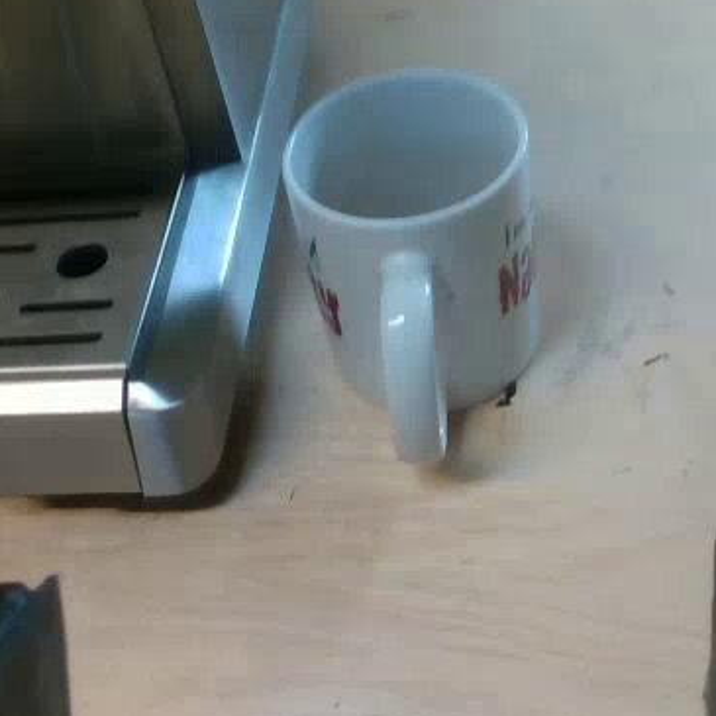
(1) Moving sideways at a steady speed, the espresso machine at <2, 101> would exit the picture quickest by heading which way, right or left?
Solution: left
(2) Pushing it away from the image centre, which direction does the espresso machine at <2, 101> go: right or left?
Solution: left
